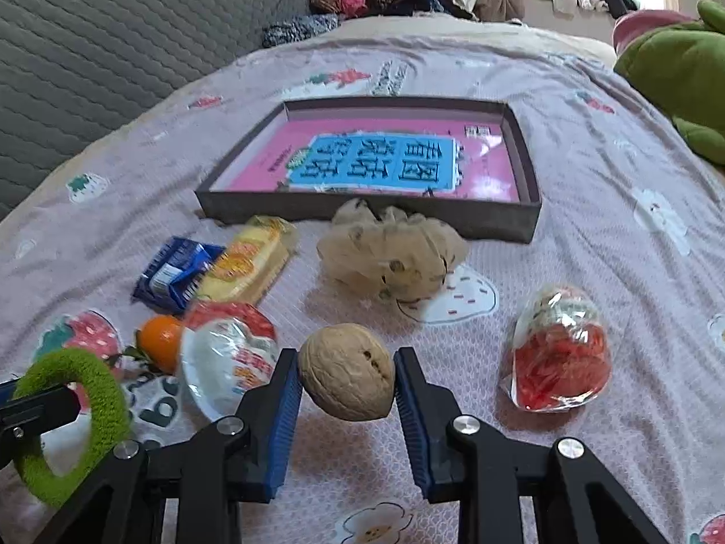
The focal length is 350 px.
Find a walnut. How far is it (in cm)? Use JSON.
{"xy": [347, 371], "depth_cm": 10.1}
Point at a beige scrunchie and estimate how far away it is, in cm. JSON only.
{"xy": [390, 253], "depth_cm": 17.2}
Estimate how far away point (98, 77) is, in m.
0.594
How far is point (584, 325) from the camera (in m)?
0.137
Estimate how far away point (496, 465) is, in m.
0.063
